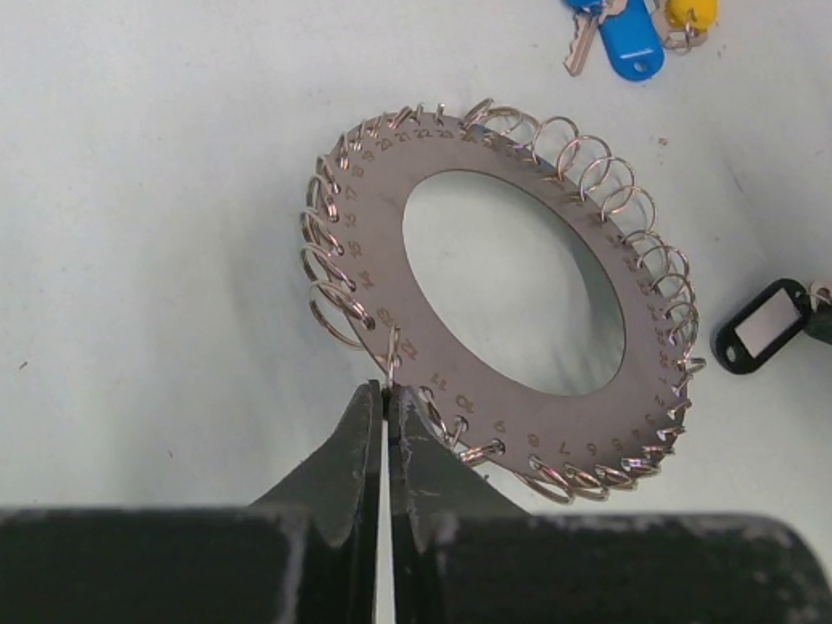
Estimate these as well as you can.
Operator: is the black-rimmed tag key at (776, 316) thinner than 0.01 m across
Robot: No.
